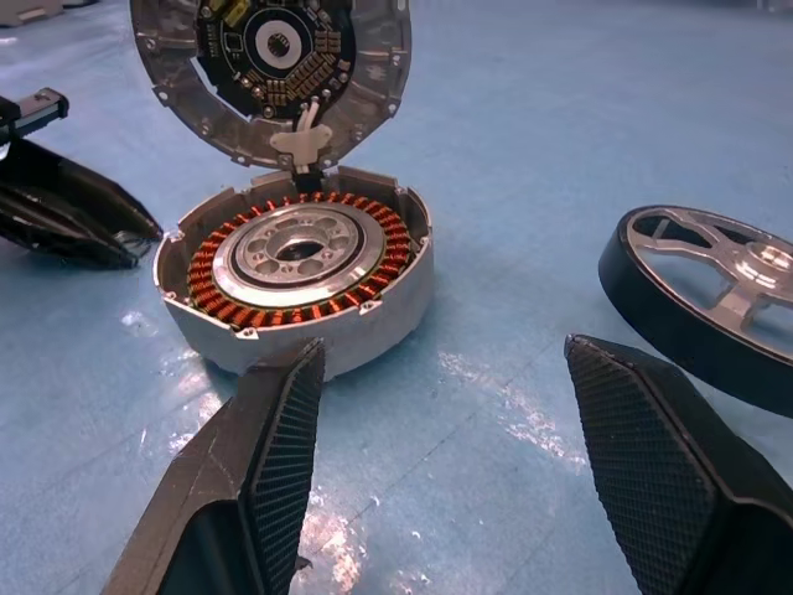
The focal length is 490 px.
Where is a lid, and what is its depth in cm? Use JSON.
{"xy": [281, 83], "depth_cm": 18.5}
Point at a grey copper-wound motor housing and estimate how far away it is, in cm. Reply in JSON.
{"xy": [317, 251], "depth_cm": 17.6}
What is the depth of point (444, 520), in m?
0.132
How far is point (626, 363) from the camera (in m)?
0.082
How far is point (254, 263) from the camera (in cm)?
16.9
